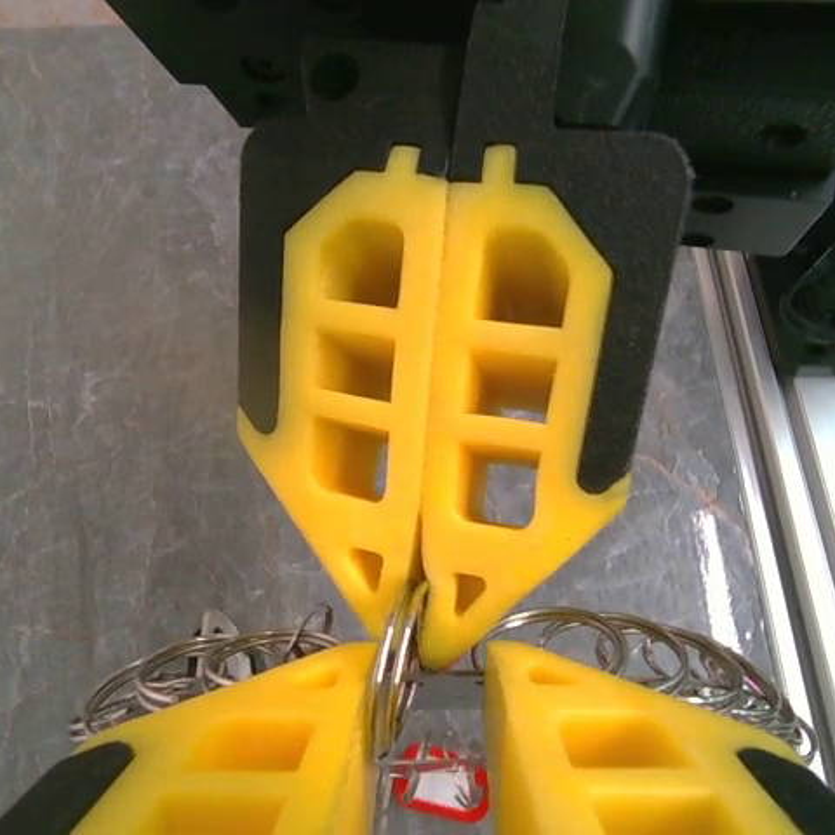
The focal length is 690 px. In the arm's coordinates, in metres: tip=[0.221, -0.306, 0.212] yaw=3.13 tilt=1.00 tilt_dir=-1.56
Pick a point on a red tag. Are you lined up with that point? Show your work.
Red tag: at (437, 787)
Spot straight below the gripper: (431, 672)
Error right in the image ≈ -0.006 m
Error up in the image ≈ -0.003 m
Image right, in the arm's axes = (cos(yaw), sin(yaw)) = (cos(3.13), sin(3.13)) = (-1.000, 0.012)
Image up, in the arm's axes = (-sin(yaw), cos(yaw)) = (-0.012, -1.000)
Move = error right × image right + error up × image up = -0.006 × (-1.000, 0.012) + (-0.003) × (-0.012, -1.000) = (0.006, 0.003) m
New position = tip + move = (0.221, -0.306) + (0.006, 0.003) = (0.227, -0.303) m
Distance to move = √(0.006² + 0.003²) = 0.007 m
Lined up (within 0.02 m)? 0.007 < 0.02, so yes
